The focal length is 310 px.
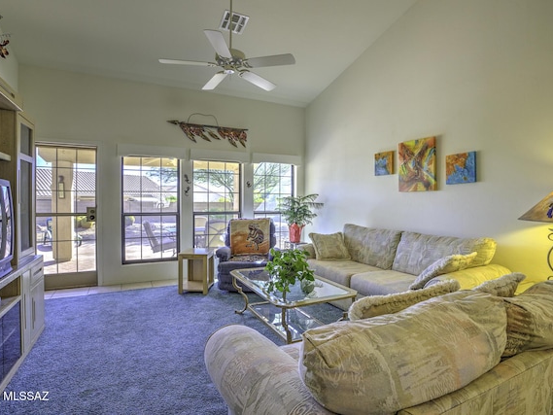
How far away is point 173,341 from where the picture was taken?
2734 millimetres

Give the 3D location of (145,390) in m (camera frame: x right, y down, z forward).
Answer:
(-0.86, 1.20, 2.04)

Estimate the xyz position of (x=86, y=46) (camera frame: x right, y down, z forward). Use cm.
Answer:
(-232, -196, 378)

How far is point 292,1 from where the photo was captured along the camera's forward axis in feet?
11.1

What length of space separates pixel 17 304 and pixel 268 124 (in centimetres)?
425

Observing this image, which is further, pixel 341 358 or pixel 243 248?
pixel 243 248

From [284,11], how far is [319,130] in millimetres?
2269

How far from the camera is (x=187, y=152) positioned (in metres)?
4.83

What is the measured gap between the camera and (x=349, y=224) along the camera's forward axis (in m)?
4.69

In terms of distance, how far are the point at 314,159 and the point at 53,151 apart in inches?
157

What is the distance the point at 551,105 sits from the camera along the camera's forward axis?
2.63 metres

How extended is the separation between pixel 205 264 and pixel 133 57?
2873 mm

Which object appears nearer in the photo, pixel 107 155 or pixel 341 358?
pixel 341 358

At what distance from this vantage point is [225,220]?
529 centimetres

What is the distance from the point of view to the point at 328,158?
5.25 metres

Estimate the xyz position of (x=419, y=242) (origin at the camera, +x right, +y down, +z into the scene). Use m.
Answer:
(1.58, 0.39, 3.45)

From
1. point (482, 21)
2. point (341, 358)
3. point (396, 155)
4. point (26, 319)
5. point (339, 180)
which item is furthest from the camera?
point (339, 180)

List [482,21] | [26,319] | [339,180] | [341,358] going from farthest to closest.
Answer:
1. [339,180]
2. [482,21]
3. [26,319]
4. [341,358]

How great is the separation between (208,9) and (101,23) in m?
1.22

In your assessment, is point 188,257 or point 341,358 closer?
point 341,358

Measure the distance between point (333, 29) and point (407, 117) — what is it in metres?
1.44

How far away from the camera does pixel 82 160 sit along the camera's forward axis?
4385 millimetres

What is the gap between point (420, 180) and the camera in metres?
3.70
